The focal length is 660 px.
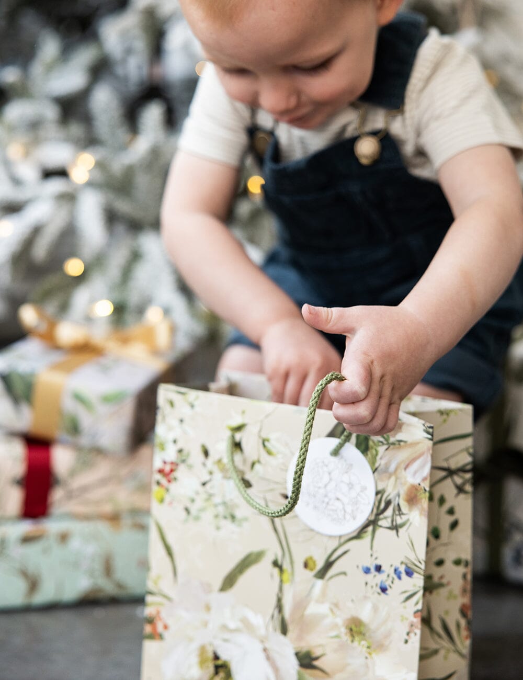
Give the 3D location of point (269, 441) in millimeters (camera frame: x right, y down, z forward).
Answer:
(5, 71, 465)

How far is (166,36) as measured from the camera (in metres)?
1.09

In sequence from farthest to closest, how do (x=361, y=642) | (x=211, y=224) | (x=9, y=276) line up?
(x=9, y=276) → (x=211, y=224) → (x=361, y=642)

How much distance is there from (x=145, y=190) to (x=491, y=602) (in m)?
0.75

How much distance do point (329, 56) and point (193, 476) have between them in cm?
32

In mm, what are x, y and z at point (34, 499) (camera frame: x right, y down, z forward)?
(-271, 190, 792)

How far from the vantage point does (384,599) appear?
442mm

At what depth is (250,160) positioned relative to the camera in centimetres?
96

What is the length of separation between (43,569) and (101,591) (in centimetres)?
7

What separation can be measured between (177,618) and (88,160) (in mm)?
754

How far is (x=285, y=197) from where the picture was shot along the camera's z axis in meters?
0.67

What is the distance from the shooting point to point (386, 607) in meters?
0.44

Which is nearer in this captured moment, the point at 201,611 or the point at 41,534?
the point at 201,611

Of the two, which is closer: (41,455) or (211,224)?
(211,224)

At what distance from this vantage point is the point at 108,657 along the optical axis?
0.70m

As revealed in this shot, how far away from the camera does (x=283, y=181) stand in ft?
2.15

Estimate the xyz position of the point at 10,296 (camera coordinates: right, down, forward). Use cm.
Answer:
(-49, -8, 129)

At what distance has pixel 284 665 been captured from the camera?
47 centimetres

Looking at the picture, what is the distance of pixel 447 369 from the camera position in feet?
2.07

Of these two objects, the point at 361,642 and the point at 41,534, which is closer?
the point at 361,642

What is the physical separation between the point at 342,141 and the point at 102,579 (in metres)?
0.56

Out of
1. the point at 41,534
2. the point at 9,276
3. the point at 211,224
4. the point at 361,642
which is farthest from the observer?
the point at 9,276

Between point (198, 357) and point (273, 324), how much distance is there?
0.48 m
